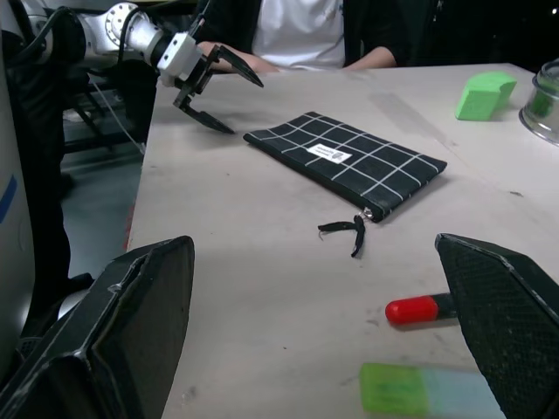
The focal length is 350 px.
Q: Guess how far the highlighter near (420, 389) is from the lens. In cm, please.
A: approx. 19.7 cm
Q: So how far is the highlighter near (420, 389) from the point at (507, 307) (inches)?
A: approx. 6.1 in
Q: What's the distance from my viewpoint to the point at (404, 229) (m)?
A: approx. 0.317 m
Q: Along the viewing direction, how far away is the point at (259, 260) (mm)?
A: approx. 285 mm
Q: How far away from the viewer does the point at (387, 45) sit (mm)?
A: approx. 945 mm
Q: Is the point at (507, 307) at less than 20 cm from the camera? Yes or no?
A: yes
